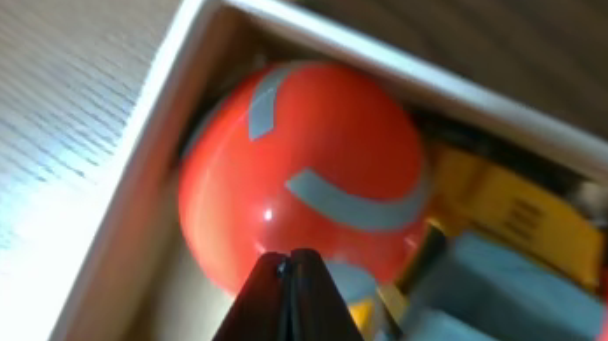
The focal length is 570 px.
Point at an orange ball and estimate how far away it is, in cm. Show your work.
Location: (304, 179)
Opposite edges: (182, 171), (427, 186)
Apparent span = sqrt((427 - 182)^2 + (186 - 171)^2) = 245 px
True span: about 5.6 cm
Distance = focal length * true span / apparent span = 570 * 5.6 / 245 = 13.0 cm
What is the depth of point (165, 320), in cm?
19.4
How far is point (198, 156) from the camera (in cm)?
13.1
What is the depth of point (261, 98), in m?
0.128
